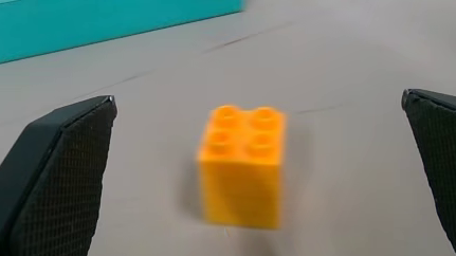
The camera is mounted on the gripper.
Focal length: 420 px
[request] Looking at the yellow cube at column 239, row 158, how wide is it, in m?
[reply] Roughly 0.030 meters.
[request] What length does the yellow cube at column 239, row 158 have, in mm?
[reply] 46 millimeters, roughly.
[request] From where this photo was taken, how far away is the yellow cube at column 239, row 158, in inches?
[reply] Roughly 5.9 inches.
